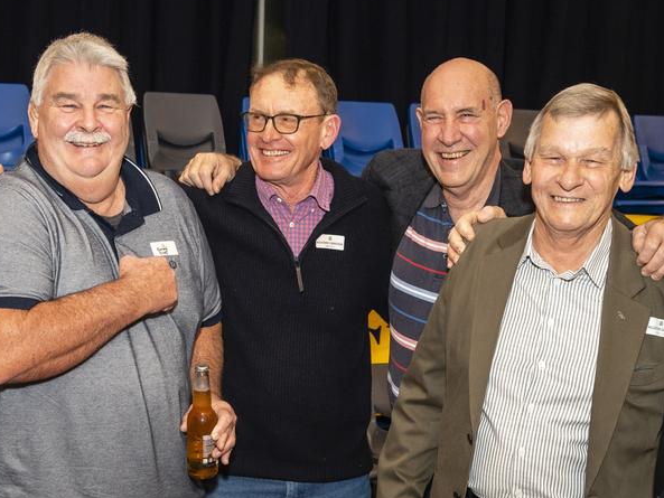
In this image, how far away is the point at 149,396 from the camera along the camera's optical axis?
6.41ft

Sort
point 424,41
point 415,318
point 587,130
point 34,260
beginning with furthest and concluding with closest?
point 424,41, point 415,318, point 587,130, point 34,260

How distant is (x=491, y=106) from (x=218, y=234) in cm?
88

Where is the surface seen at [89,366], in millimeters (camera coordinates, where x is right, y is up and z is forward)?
(-476, -230, 1886)

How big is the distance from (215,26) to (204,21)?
0.36ft

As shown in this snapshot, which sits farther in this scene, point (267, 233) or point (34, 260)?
point (267, 233)

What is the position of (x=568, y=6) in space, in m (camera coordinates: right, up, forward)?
(2.27, 2.36, 10.13)

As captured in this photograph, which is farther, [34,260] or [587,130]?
[587,130]

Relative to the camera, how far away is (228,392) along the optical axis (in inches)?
96.8

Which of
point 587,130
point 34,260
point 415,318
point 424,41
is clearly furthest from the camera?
point 424,41

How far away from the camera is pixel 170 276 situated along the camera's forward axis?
6.44ft

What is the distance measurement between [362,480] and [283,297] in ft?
1.73

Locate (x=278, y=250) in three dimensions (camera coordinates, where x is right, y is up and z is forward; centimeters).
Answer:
(-14, 0, 249)

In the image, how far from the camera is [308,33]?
8982 mm

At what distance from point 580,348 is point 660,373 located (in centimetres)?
16

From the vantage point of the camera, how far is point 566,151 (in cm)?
219

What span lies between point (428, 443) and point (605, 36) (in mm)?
8727

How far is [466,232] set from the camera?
8.11 ft

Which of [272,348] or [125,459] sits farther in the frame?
[272,348]

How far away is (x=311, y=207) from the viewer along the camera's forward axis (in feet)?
8.50

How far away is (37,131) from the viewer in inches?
80.7

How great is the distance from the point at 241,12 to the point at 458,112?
630 centimetres

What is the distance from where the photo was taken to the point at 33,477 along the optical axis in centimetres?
184
